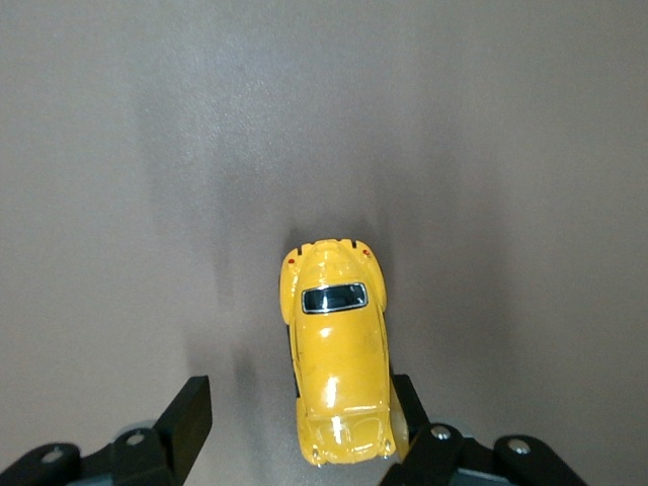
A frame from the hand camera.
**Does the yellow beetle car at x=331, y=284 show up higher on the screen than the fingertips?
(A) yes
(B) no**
A

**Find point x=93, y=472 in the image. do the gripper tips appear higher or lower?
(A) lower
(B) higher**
B

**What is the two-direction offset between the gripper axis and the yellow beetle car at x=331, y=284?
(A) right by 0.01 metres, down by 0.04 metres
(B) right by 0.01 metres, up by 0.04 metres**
B

